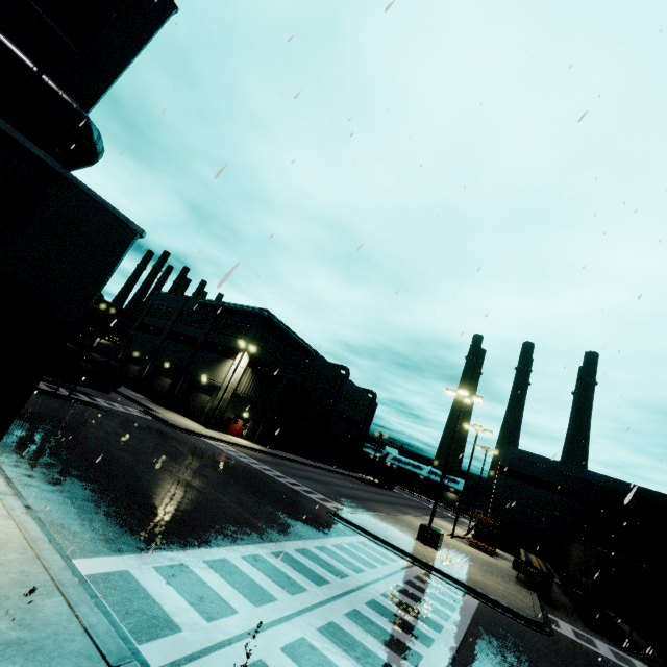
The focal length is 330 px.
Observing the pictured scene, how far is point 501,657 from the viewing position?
31.6 feet

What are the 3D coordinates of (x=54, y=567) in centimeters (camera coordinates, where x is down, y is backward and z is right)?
(372, -530, -443)

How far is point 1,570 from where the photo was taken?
482 centimetres

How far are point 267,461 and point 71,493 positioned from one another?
24.5m

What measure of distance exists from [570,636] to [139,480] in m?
19.5

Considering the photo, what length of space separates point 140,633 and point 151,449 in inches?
543

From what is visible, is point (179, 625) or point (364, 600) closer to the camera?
point (179, 625)

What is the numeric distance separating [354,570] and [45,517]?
944cm

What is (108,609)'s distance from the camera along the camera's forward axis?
5.33 meters

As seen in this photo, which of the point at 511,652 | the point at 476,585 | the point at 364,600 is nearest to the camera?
the point at 364,600

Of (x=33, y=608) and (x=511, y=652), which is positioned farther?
(x=511, y=652)

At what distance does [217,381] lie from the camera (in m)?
38.2

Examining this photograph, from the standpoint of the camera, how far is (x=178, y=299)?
49.9 metres

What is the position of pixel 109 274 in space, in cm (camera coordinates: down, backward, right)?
(-75, -423, -284)

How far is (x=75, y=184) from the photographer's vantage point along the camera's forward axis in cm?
377

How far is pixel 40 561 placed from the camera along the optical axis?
5.33m

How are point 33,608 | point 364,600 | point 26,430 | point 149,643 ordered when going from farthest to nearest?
point 26,430
point 364,600
point 149,643
point 33,608

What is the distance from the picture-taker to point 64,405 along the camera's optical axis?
19016mm

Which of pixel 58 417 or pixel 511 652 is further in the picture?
pixel 58 417

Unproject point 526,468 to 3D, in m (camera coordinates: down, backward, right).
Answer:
(15.31, -37.84, 21.94)

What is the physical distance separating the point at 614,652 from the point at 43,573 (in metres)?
22.5

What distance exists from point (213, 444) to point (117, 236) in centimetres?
2712

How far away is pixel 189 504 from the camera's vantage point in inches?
452
